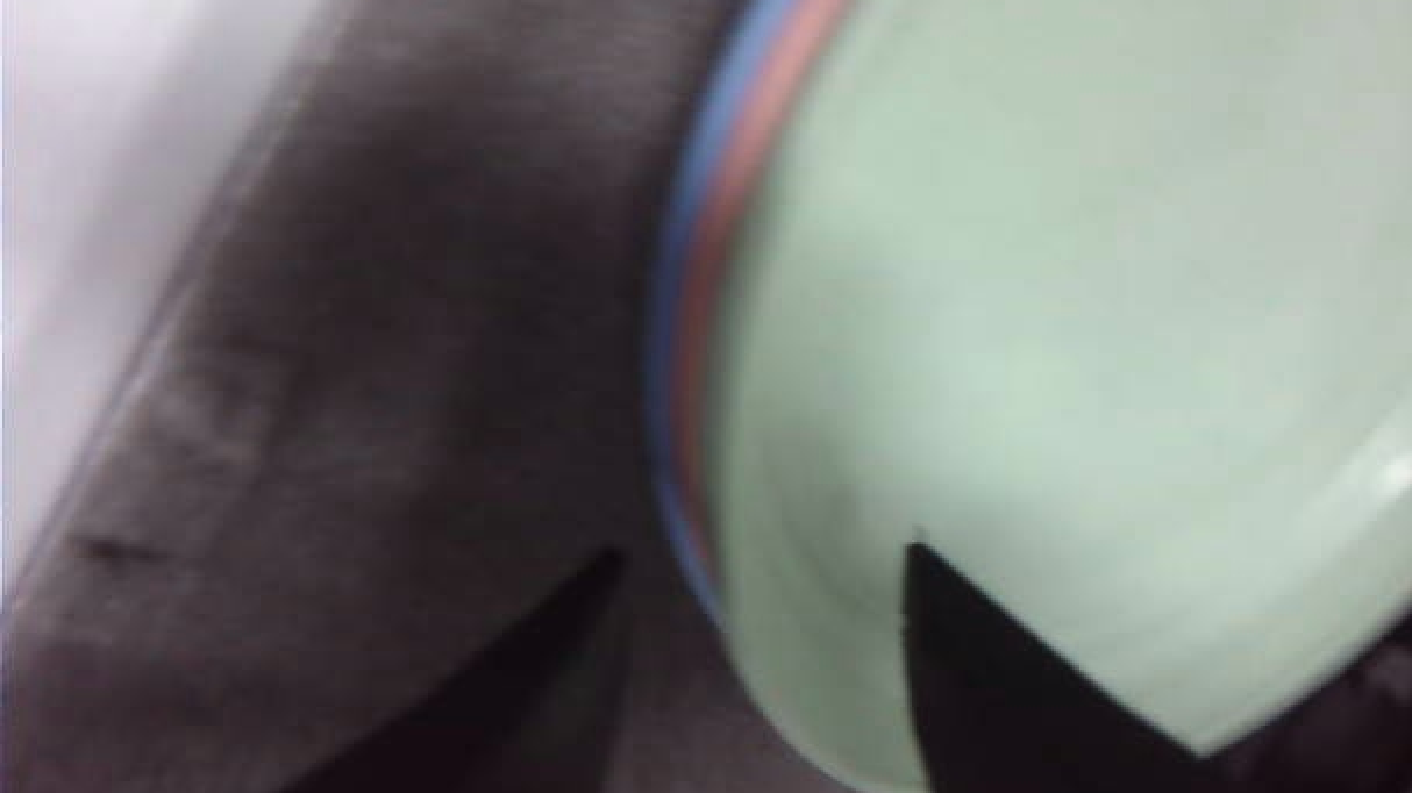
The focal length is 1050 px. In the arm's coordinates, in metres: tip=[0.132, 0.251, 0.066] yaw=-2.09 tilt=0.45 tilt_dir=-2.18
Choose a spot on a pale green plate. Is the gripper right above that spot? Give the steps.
Pale green plate: pixel (1108, 310)
Spot straight below the gripper: (687, 477)
Error right in the picture ≈ 0.085 m
Error up in the picture ≈ 0.006 m
Picture right, in the arm's axes = (cos(yaw), sin(yaw)) = (cos(-2.09), sin(-2.09)) = (-0.496, -0.868)
Picture up, in the arm's axes = (-sin(yaw), cos(yaw)) = (0.868, -0.496)
Move = error right × picture right + error up × picture up = 0.085 × (-0.496, -0.868) + 0.006 × (0.868, -0.496) = (-0.037, -0.077) m
New position = tip + move = (0.132, 0.251) + (-0.037, -0.077) = (0.095, 0.174) m
Distance to move = √((-0.037)² + (-0.077)²) = 0.085 m
Lined up (within 0.02 m)? 0.085 ≥ 0.02, so no
